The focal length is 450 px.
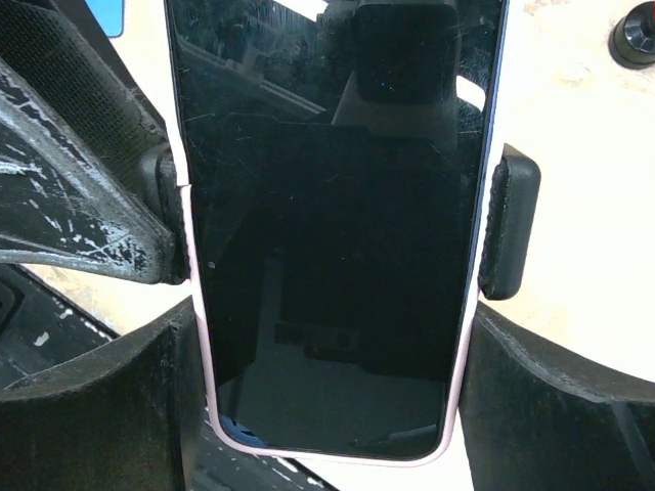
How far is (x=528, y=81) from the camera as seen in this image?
33.3cm

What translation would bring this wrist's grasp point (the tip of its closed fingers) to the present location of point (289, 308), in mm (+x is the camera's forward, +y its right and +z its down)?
(-32, -12, -1)

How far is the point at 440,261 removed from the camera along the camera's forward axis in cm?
10.9

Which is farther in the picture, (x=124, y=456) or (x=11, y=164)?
(x=11, y=164)

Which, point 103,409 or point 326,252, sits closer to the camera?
point 103,409

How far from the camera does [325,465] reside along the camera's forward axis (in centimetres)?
33.0

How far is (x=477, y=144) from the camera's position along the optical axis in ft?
0.32

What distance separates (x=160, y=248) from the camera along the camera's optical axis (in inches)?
4.19

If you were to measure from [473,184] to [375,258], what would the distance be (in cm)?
2.9

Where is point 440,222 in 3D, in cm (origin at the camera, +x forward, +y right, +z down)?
(10.6, 2.7, -0.5)

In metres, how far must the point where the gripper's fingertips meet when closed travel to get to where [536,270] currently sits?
0.23

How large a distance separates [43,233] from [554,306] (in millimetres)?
318

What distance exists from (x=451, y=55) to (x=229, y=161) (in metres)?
0.06

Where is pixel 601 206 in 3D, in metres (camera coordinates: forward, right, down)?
(0.320, 0.201, -0.029)

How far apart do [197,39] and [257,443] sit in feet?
0.36

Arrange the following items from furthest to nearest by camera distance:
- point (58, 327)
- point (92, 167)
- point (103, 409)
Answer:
point (58, 327) > point (92, 167) > point (103, 409)

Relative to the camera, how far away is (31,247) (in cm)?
10.8

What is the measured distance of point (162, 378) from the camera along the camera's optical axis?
97mm

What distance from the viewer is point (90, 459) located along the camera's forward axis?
6.9 centimetres

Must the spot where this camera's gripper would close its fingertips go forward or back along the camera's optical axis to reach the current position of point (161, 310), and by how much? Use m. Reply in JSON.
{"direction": "forward", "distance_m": 0.207}

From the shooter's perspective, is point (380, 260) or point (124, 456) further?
point (380, 260)

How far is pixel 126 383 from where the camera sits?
8.1cm

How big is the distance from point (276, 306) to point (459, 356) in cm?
5.0

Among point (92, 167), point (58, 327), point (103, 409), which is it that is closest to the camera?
point (103, 409)

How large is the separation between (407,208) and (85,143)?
0.08 metres

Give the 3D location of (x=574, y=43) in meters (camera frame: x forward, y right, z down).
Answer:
(0.331, 0.187, -0.153)

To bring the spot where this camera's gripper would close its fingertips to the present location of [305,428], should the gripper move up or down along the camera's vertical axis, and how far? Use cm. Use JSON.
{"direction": "down", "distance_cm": 3.6}
